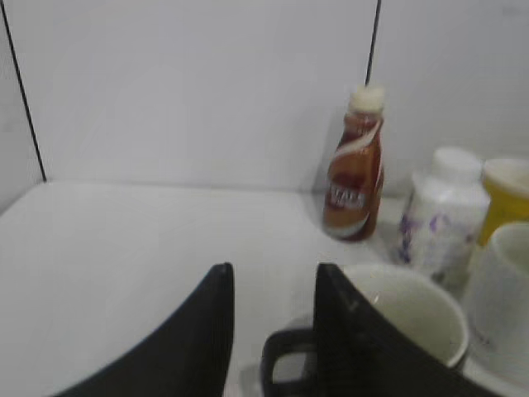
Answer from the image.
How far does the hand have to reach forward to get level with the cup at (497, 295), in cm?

13.5 centimeters

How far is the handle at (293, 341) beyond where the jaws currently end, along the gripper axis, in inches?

3.2 inches

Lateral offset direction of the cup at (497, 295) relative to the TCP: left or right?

right

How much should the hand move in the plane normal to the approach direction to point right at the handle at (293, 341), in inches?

0.5 inches to the right / 3.4 inches down

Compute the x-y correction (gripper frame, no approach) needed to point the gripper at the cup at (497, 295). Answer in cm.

15.5 centimeters to the right / 9.5 centimeters down

